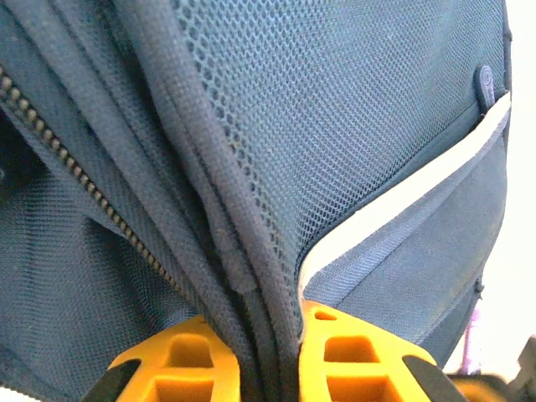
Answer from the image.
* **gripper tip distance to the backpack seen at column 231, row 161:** 53 mm
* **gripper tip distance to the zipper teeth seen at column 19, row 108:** 76 mm
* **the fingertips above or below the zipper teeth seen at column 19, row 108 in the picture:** below
